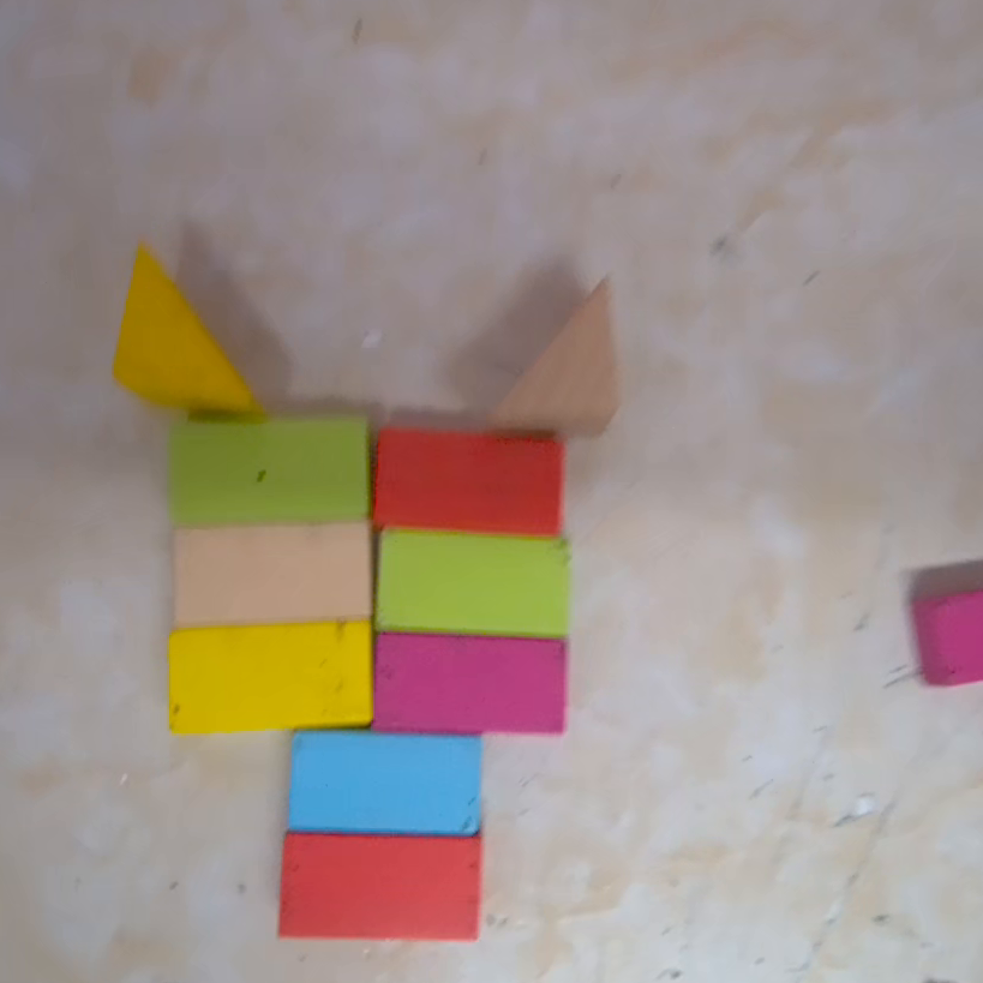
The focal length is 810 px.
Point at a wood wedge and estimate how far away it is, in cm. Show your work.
Position in the image: (565, 372)
Edges: (544, 349), (617, 407)
Apparent span = √((617 - 544)² + (407 - 349)²) = 93 px
Physical span ≈ 2.8 cm
Distance from the camera = focal length × physical span / apparent span = 810 × 2.8 / 93 = 24.4 cm
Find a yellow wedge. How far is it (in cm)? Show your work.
Position in the image: (175, 348)
Edges: (122, 387), (205, 326)
Apparent span = √((205 - 122)² + (387 - 326)²) = 103 px
Physical span ≈ 2.9 cm
Distance from the camera = focal length × physical span / apparent span = 810 × 2.9 / 103 = 22.8 cm
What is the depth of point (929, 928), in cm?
27.3
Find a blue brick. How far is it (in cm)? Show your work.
Position in the image: (385, 781)
Edges: (290, 780), (480, 787)
Apparent span = √((480 - 290)² + (787 - 780)²) = 190 px
Physical span ≈ 5.8 cm
Distance from the camera = focal length × physical span / apparent span = 810 × 5.8 / 190 = 24.7 cm
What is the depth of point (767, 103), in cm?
28.9
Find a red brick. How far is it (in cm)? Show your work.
Position in the image: (381, 882)
Edges: (281, 885), (482, 889)
Apparent span = √((482 - 281)² + (889 - 885)²) = 201 px
Physical span ≈ 6.0 cm
Distance from the camera = focal length × physical span / apparent span = 810 × 6.0 / 201 = 24.2 cm
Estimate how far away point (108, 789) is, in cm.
25.5
